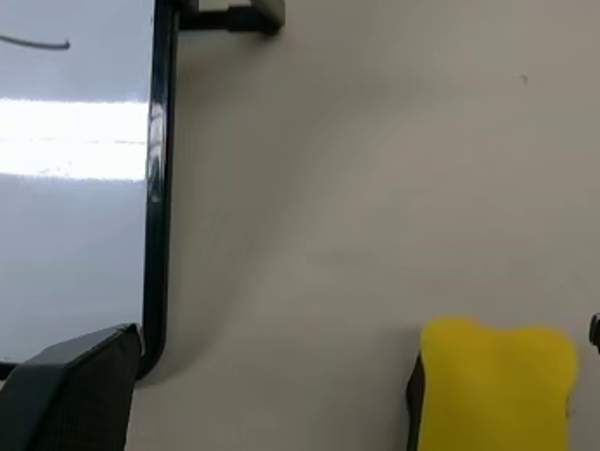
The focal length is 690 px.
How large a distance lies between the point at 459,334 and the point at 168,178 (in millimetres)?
80

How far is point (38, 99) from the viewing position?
174 millimetres

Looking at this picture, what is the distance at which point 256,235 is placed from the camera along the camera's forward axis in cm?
18.8

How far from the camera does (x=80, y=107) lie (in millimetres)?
173

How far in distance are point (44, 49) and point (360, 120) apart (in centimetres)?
8.7

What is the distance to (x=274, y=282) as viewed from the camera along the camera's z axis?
0.18m

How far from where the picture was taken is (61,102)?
17.4 cm

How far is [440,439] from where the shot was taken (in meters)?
0.14

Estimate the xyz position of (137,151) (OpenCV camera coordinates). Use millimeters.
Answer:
(-40, -18, 171)

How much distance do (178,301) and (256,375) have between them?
0.03m

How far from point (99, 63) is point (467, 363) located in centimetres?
11.6

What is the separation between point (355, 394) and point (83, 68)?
0.11m

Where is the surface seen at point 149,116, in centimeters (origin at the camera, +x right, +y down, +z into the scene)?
(-3.7, -2.7, 17.2)

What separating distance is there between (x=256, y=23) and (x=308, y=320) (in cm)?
9.3

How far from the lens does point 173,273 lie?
0.600ft

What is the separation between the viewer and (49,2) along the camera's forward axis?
17.6 centimetres

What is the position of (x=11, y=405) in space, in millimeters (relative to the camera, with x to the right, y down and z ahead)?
(-30, 19, 69)

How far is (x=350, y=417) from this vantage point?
0.17 m
